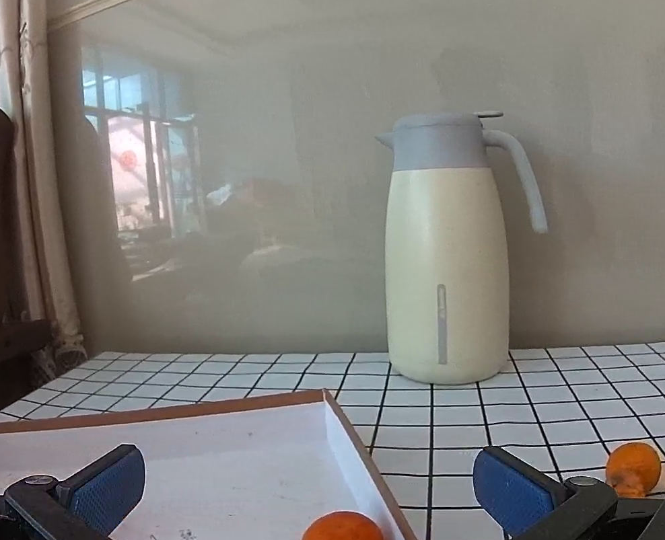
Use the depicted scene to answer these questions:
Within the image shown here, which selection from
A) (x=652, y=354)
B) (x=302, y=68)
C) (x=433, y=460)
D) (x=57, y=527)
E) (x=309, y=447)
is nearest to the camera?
(x=57, y=527)

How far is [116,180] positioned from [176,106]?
0.466 ft

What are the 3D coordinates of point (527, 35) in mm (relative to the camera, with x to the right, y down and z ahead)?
(245, -301, 555)

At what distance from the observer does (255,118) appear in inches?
25.19

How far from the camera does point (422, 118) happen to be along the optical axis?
47.4 cm

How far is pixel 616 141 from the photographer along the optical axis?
1.804 ft

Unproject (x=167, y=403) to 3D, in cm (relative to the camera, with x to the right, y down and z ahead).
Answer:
(-17.2, 13.7, 49.3)

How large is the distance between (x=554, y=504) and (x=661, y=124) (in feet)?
2.075

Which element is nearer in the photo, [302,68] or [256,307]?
[302,68]

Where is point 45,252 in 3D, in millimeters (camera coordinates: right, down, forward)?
(-432, -37, 676)

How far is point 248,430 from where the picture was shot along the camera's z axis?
0.378 meters

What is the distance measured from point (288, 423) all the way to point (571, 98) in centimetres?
50.7

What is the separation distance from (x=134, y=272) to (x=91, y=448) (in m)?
0.392

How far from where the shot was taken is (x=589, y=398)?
0.423 meters

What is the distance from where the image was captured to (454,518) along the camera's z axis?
0.278 metres

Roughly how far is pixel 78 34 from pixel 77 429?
0.636m

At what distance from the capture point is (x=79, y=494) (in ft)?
0.299

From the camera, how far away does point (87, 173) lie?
69.9 centimetres

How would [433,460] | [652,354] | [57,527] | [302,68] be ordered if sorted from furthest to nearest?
[302,68]
[652,354]
[433,460]
[57,527]

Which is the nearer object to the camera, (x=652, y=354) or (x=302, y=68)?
(x=652, y=354)

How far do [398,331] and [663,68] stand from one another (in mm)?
500

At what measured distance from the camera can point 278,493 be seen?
1.041ft

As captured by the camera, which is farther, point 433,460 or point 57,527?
point 433,460
